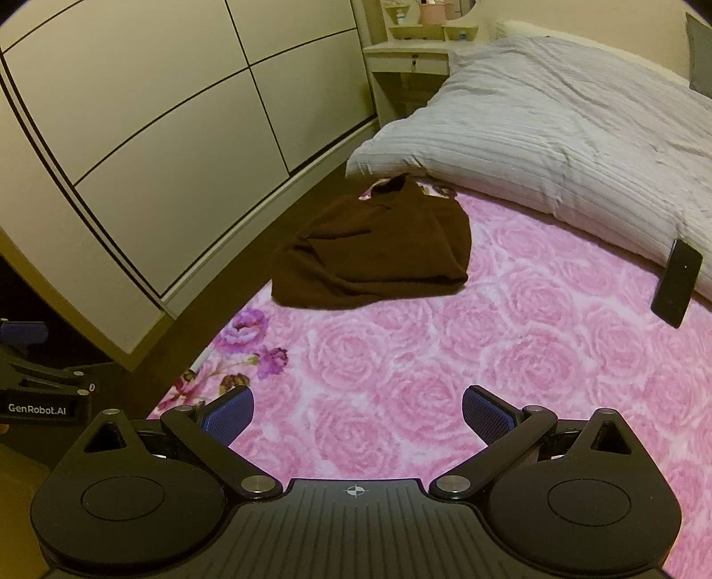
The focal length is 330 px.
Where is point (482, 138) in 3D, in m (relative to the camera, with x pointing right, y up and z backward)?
(0.255, 0.342, -0.573)

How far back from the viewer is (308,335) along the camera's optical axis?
20.21 inches

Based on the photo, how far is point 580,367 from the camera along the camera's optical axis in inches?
15.91

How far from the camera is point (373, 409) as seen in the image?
0.43m

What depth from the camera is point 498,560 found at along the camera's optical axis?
36 millimetres

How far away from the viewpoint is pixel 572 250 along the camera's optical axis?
0.53 m

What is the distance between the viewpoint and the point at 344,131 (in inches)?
62.77

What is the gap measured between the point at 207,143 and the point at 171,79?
30.4cm

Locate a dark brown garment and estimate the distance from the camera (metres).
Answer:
[378,249], 0.535 metres

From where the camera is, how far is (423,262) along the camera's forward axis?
1.657ft

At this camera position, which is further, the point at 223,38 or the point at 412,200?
the point at 223,38

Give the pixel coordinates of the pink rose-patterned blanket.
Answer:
(511, 356)

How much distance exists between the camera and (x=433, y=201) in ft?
1.96

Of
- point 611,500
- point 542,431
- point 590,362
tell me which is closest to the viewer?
point 611,500

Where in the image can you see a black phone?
[676, 283]

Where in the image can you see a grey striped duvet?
(556, 147)

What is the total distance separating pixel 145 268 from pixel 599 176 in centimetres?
140.5

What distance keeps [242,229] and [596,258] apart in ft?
4.33

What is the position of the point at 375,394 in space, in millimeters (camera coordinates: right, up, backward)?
(28, -116, -442)

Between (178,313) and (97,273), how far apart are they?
429 mm

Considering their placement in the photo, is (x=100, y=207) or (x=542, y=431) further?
(x=100, y=207)

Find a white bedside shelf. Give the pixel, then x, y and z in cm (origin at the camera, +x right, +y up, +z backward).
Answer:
[413, 58], at (25.8, 110.8, -115.4)
